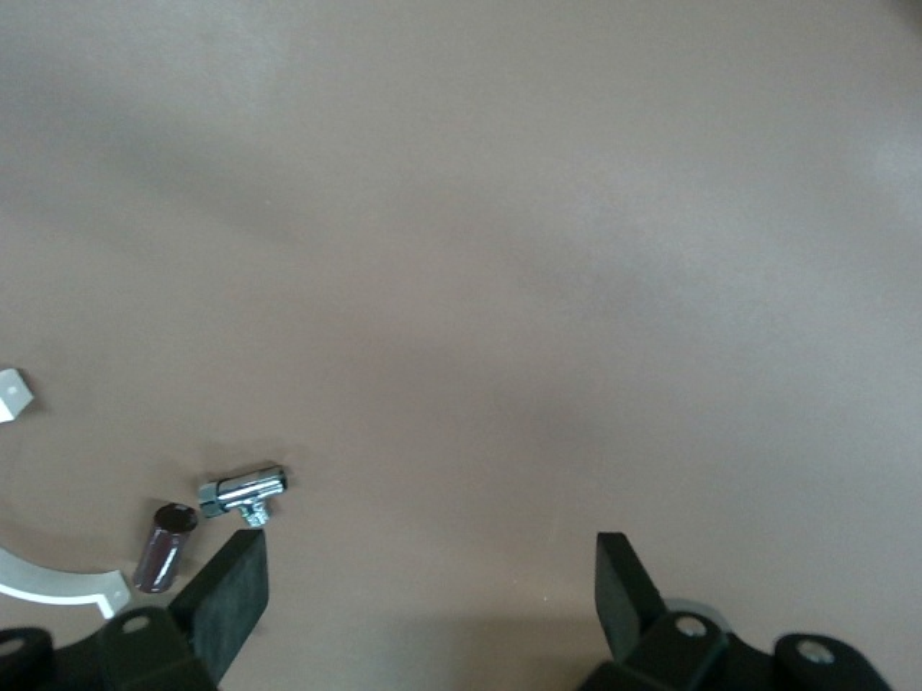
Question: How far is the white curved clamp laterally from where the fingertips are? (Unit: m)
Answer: Left 0.312 m

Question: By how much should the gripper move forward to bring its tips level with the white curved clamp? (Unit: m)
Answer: Approx. 0.231 m

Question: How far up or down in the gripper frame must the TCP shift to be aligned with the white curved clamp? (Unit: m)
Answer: Down 0.128 m

